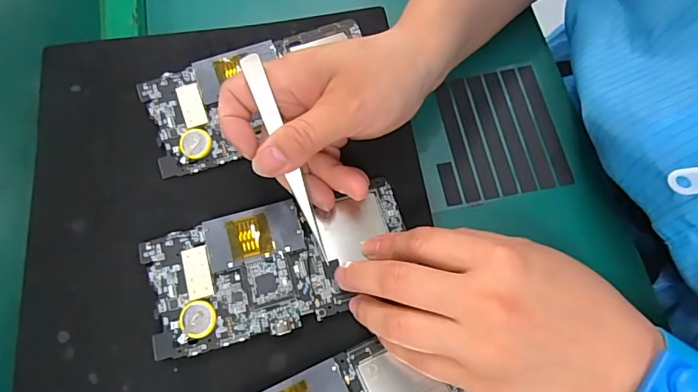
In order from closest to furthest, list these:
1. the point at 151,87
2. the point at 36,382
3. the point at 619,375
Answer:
the point at 619,375 < the point at 36,382 < the point at 151,87

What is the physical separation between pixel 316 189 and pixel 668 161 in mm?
167

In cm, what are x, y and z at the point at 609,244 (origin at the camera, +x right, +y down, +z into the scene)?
(16.2, 3.0, 29.5)

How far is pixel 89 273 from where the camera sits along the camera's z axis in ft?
0.89

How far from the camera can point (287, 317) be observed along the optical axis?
0.862ft

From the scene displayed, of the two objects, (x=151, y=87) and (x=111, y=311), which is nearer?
(x=111, y=311)

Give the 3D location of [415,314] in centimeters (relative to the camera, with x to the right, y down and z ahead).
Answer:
(3.1, 5.6, 21.9)

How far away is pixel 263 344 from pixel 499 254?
0.455ft

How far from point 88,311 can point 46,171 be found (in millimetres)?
96

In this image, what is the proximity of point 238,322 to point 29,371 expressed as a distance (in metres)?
0.11

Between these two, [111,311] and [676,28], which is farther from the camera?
[111,311]

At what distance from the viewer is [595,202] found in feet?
0.99

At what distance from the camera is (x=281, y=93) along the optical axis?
24.5 centimetres

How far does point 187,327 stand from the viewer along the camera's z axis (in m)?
0.25

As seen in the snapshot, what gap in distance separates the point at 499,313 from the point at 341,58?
144mm

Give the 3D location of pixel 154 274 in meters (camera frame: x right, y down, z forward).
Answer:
(-0.115, 0.046, 0.265)

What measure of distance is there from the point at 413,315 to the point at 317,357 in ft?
0.23

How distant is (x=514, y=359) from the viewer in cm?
20.6

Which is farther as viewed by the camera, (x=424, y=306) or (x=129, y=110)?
(x=129, y=110)

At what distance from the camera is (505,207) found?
0.985 ft

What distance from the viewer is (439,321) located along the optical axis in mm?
216

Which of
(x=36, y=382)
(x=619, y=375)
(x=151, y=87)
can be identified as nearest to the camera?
(x=619, y=375)

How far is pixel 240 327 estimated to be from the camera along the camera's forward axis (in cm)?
25.9
